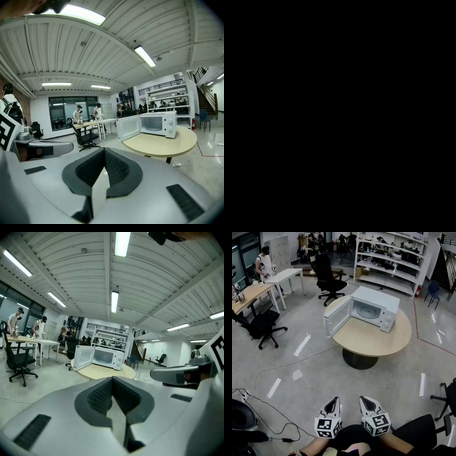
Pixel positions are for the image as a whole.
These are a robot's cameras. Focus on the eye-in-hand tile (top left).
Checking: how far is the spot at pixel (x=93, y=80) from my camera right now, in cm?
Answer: 283.4 centimetres
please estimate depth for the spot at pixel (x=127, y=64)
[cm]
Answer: 236.4 centimetres
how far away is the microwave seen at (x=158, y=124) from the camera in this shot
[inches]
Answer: 33.7 inches
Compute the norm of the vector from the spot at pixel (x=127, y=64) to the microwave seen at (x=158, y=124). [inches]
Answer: 100.4 inches
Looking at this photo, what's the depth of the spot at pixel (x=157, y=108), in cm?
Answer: 287.5 centimetres
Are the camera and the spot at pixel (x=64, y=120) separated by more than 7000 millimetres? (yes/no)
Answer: no
